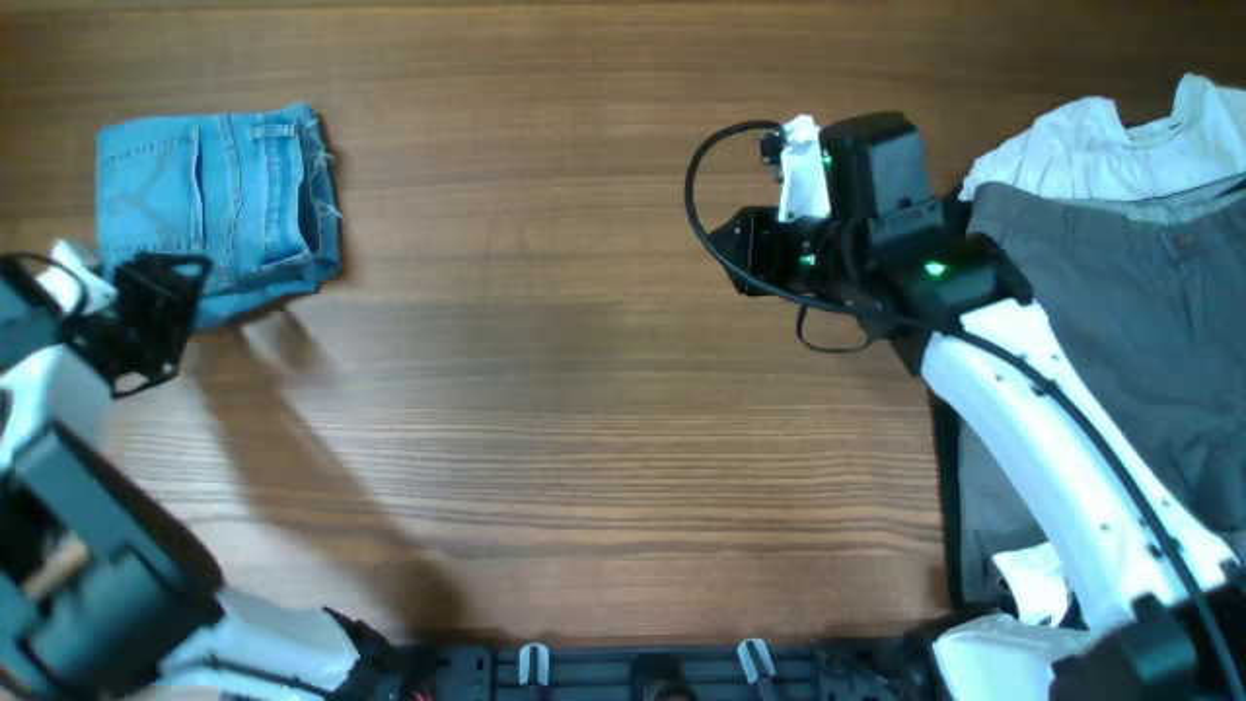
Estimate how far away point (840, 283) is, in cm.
61.9
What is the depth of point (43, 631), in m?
0.45
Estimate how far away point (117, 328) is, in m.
0.74
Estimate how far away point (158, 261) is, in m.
0.79
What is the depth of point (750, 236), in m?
0.66
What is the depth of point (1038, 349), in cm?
48.9
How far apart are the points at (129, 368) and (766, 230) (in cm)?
54.4
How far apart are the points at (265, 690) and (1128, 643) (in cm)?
51.7
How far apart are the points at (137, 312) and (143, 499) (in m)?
0.34
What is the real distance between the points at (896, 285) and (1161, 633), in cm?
22.7
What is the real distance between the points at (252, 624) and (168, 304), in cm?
33.7
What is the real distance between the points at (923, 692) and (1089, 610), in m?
0.29
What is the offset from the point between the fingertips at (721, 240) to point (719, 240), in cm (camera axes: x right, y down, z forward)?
-0.4, 0.2, -1.9
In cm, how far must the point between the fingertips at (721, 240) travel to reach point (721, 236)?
2.5
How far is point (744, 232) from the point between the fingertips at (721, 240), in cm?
10.4
